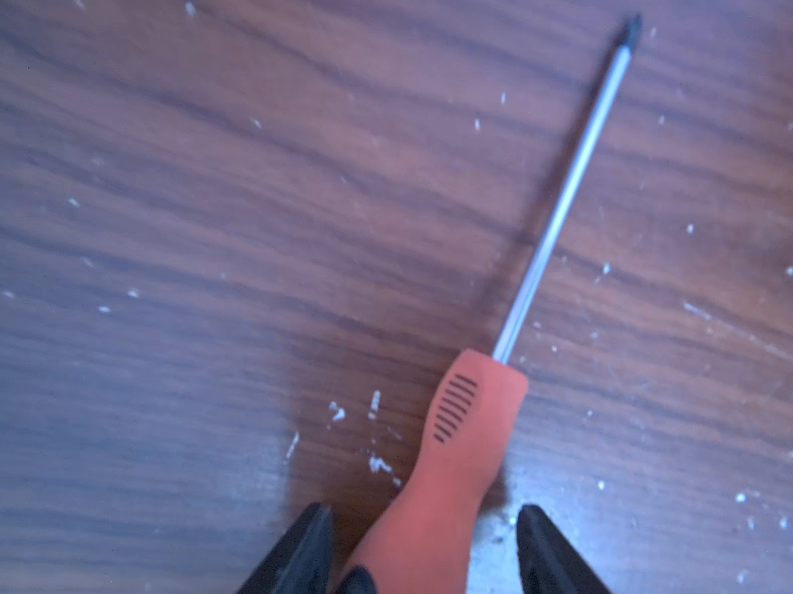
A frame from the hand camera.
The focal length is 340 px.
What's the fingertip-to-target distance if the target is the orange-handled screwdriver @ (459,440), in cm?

3.0 centimetres

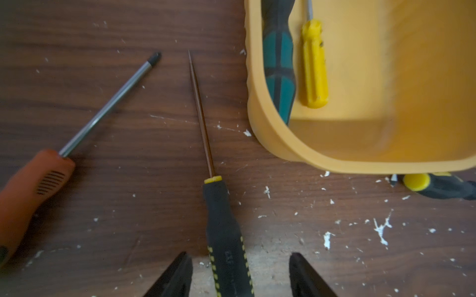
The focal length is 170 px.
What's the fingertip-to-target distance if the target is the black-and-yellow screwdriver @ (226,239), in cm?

1.6 centimetres

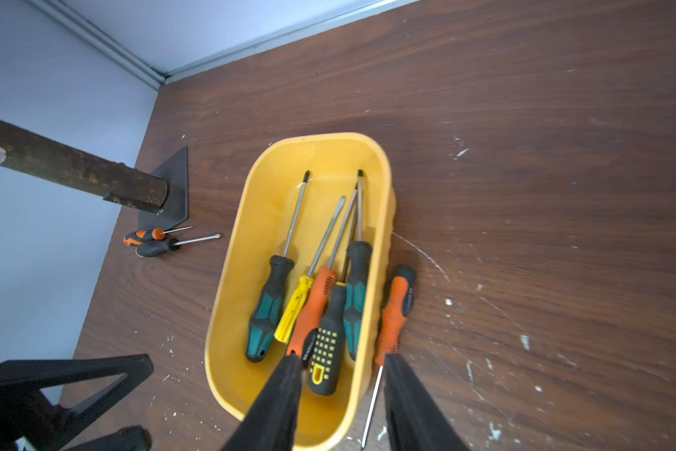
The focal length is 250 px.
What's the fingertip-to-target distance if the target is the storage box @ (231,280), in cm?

20.8 centimetres

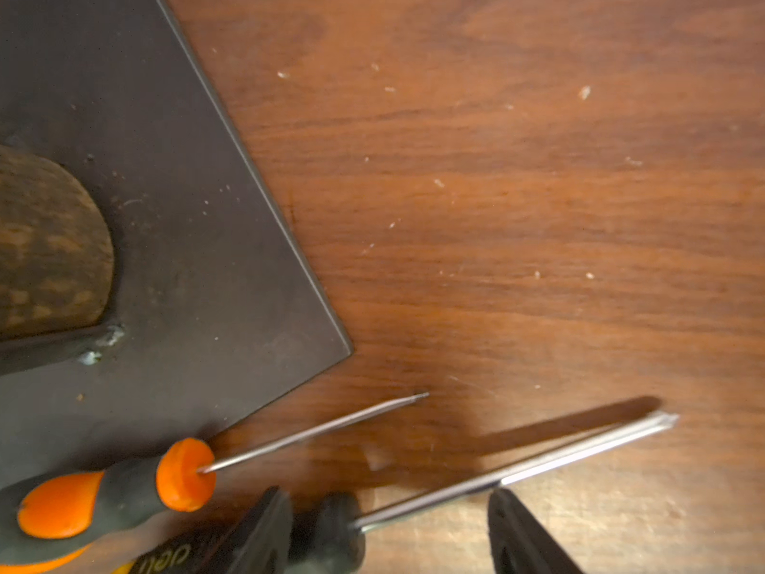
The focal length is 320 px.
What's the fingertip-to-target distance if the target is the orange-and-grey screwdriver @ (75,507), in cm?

8.9 centimetres

